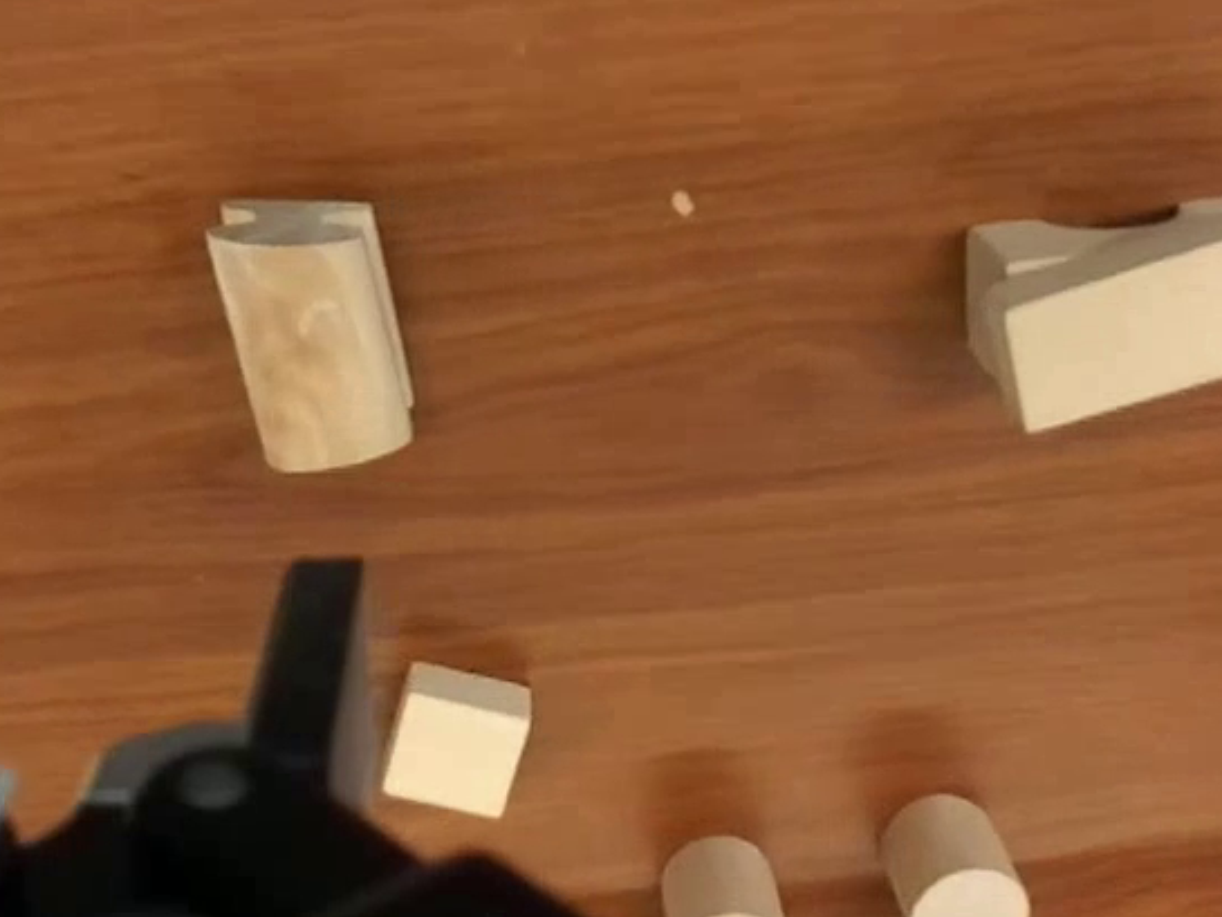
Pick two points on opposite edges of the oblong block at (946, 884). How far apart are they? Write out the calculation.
True size ~ 2.7 cm
Endpoints: (902, 906), (1005, 855)
Size in the image = sqrt((1005 - 902)**2 + (906 - 855)**2) = 115 px
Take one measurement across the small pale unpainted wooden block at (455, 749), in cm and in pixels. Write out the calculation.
True size ~ 3.3 cm
Endpoints: (443, 805), (473, 674)
Size in the image = sqrt((473 - 443)**2 + (805 - 674)**2) = 134 px
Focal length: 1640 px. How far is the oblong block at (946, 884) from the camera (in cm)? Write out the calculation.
Distance from the camera = focal length * true size / size in the image = 1640 * 2.7 / 115 = 38.5 cm
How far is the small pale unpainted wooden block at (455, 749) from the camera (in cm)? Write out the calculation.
Distance from the camera = focal length * true size / size in the image = 1640 * 3.3 / 134 = 40.4 cm
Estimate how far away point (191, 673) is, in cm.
39.7
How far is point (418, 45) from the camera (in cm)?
34.4
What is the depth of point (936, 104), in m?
0.35
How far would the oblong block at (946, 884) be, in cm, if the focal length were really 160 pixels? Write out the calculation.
Distance from the camera = focal length * true size / size in the image = 160 * 2.7 / 115 = 3.8 cm
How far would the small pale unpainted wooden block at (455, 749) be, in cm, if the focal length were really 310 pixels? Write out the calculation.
Distance from the camera = focal length * true size / size in the image = 310 * 3.3 / 134 = 7.6 cm
